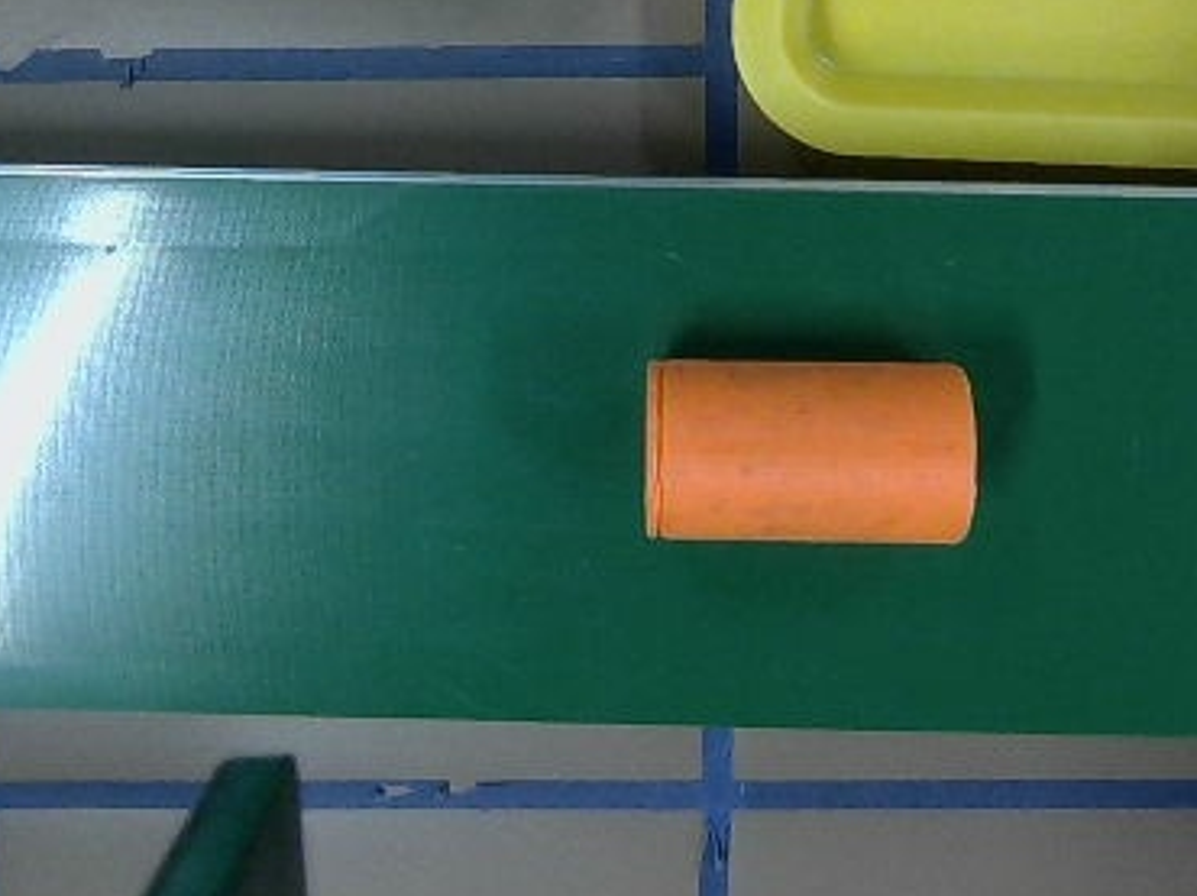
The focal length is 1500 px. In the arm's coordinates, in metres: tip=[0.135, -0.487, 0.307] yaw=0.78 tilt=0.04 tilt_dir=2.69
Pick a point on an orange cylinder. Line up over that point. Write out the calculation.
Orange cylinder: at (765, 451)
Going straight down, the gripper lands at: (702, 414)
Gap right in the picture ≈ 0.015 m
Gap up in the picture ≈ -0.009 m
Picture right, in the arm's axes = (cos(yaw), sin(yaw)) = (cos(0.78), sin(0.78)) = (0.711, 0.703)
Picture up, in the arm's axes = (-sin(yaw), cos(yaw)) = (-0.703, 0.711)
Move = gap right · picture right + gap up · picture up = 0.015 · (0.711, 0.703) + (-0.009) · (-0.703, 0.711) = (0.017, 0.004) m
Target = tip + move = (0.135, -0.487) + (0.017, 0.004) = (0.152, -0.483) m
Length of the move = √(0.017² + 0.004²) = 0.017 m
Lined up to begin with (within 0.02 m)? 0.017 < 0.02, so yes
